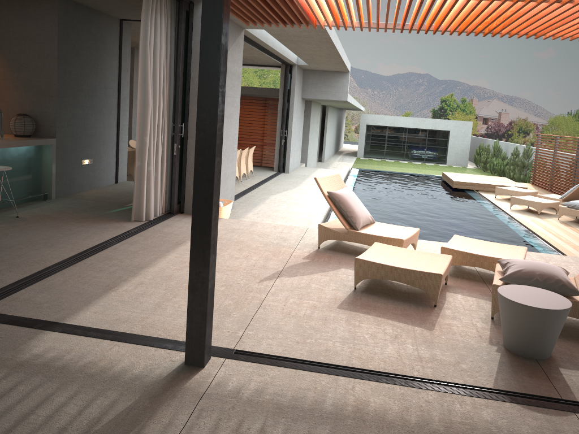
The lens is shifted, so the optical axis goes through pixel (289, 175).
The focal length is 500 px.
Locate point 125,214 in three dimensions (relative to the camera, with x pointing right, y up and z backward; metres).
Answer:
(-2.23, -0.53, -6.78)

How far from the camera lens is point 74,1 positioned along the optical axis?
24.6ft

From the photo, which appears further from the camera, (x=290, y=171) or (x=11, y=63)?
(x=290, y=171)

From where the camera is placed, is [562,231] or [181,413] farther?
[562,231]

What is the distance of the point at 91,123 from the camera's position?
825 centimetres

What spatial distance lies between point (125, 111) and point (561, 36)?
721cm

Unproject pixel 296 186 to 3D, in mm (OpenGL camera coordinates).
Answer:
(179, -296, -12636)

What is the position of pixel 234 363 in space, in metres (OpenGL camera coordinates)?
(-0.33, -1.14, -3.04)

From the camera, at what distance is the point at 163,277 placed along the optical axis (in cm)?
449

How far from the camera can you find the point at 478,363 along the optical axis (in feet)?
10.8

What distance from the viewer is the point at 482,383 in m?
3.04

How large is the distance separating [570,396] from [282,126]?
1260 cm

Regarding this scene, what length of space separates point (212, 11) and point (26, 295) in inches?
106

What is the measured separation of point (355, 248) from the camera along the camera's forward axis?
594 centimetres

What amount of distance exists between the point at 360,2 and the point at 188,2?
2.45 metres

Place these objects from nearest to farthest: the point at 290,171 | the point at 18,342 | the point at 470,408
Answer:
1. the point at 470,408
2. the point at 18,342
3. the point at 290,171

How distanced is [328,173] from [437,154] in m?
17.1

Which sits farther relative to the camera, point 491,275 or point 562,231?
point 562,231

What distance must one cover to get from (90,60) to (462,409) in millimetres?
7458

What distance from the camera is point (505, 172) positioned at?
24416mm

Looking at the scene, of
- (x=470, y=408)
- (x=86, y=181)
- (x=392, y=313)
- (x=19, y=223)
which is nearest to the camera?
(x=470, y=408)

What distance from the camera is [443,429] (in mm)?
2528

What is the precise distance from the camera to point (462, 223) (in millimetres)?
9519
